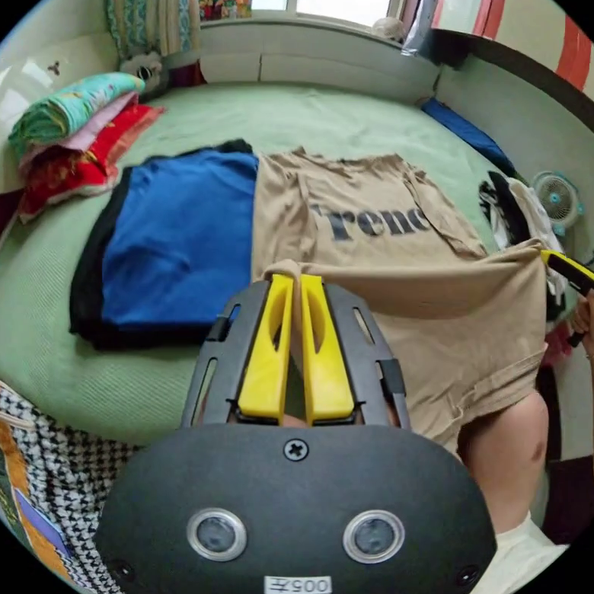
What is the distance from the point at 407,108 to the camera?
101.0 centimetres

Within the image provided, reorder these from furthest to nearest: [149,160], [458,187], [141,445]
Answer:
[458,187] → [149,160] → [141,445]

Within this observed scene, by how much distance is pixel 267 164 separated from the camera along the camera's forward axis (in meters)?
0.38

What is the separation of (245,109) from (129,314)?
922 mm

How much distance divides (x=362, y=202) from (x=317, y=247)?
175 millimetres

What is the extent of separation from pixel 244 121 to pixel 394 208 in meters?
0.63

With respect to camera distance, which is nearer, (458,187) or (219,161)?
(219,161)

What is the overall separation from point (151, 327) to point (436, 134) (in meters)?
1.45

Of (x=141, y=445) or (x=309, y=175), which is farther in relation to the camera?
(x=309, y=175)

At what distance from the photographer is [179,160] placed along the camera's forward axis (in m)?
0.35

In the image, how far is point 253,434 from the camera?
0.05 m

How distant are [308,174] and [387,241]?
239 millimetres

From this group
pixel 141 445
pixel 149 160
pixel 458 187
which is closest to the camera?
pixel 141 445

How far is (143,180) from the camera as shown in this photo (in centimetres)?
31.6

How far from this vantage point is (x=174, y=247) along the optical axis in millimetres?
280

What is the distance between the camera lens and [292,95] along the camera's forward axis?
0.83 metres

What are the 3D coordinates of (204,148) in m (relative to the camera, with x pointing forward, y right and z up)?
(0.382, -0.210, 0.330)

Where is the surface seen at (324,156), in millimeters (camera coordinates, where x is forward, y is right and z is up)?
(503, 75, 381)

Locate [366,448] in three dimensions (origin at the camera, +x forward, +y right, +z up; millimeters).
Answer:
(49, 19, -42)

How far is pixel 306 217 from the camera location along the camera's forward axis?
38.0 cm

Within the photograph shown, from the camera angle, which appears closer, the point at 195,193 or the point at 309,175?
the point at 195,193

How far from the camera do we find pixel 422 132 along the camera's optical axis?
76.9cm

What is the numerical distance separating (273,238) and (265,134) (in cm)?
47.7
